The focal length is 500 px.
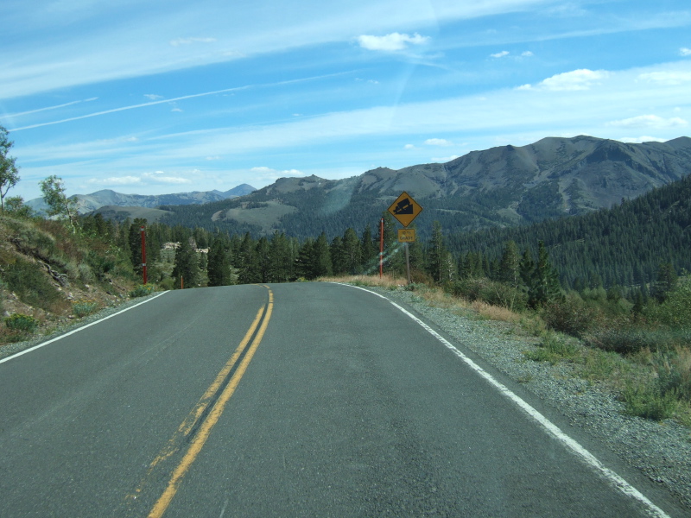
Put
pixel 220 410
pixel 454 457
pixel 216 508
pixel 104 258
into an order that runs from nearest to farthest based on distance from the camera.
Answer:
pixel 216 508 < pixel 454 457 < pixel 220 410 < pixel 104 258

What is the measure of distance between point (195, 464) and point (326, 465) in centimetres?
111

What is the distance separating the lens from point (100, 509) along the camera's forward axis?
3.58 meters

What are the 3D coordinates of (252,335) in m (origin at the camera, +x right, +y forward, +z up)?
(-1.86, 9.97, -1.54)

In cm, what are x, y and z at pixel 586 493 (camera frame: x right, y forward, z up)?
(180, 368, -176)

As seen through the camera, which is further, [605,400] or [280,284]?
[280,284]

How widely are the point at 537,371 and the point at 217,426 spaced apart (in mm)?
4788

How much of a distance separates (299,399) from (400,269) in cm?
6424

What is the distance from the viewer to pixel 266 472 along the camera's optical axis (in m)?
4.05

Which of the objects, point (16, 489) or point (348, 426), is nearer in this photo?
point (16, 489)

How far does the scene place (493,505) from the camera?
3.52 m

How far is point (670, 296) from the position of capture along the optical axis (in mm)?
28792

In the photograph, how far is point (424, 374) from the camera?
6989 millimetres

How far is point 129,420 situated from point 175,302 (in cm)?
1184

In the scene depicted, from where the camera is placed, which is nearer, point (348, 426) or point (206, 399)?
point (348, 426)

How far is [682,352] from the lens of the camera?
28.0 feet

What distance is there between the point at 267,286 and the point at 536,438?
1973 cm

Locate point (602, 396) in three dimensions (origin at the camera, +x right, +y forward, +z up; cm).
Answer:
(325, 621, -174)

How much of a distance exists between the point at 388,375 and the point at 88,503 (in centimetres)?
408

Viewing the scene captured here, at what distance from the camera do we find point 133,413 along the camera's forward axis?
5589 millimetres

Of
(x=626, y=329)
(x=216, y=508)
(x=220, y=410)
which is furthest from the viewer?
(x=626, y=329)

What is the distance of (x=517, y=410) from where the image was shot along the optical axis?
5.51 meters

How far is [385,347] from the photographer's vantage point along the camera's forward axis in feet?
28.8
